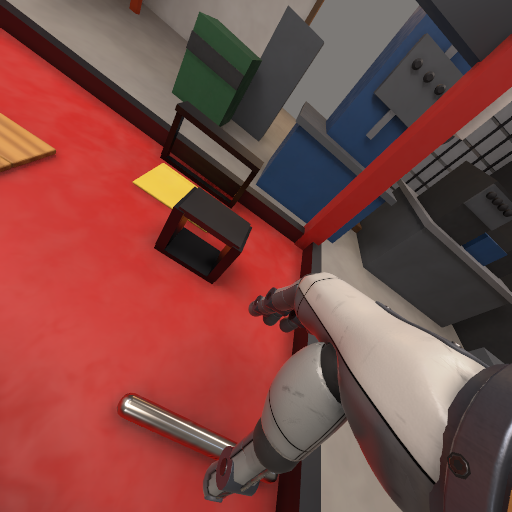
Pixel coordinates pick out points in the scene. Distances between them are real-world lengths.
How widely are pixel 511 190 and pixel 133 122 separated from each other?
564.6cm

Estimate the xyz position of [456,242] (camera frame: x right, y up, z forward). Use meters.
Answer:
(2.151, 0.145, 2.536)

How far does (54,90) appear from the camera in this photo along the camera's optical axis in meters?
0.455

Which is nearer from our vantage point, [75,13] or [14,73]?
[14,73]

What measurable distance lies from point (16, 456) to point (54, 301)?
13.6cm

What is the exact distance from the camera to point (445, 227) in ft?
8.079

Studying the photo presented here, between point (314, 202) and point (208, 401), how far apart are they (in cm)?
238.7

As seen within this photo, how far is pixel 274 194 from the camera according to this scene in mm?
2502

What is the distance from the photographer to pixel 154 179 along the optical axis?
46.1cm

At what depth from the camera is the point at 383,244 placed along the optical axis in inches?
108.54

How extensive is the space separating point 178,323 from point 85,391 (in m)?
0.119

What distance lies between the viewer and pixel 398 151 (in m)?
0.452

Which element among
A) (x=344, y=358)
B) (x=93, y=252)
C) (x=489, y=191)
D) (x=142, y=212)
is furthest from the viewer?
(x=489, y=191)

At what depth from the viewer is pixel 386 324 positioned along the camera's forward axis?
3.26 inches

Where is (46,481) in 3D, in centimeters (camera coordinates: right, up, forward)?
(-16.9, -18.2, 19.1)

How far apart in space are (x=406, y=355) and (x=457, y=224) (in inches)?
122.72

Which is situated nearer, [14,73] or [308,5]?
[14,73]

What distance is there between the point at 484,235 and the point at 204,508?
3389 mm

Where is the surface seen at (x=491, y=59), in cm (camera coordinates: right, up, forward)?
(36.3, 30.3, 36.4)

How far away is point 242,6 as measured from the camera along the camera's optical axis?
12.442 ft

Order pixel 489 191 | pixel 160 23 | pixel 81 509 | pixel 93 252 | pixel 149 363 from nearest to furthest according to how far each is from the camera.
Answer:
pixel 81 509 → pixel 149 363 → pixel 93 252 → pixel 489 191 → pixel 160 23

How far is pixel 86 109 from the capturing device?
1.560 ft

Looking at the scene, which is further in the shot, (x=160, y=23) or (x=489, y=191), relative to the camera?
(x=160, y=23)
